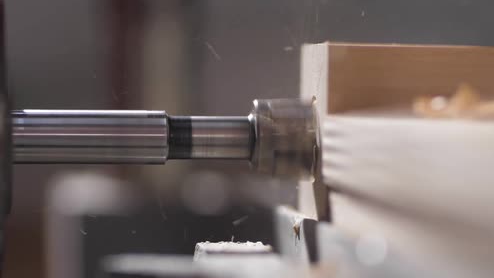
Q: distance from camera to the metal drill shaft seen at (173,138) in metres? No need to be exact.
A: 0.28 m
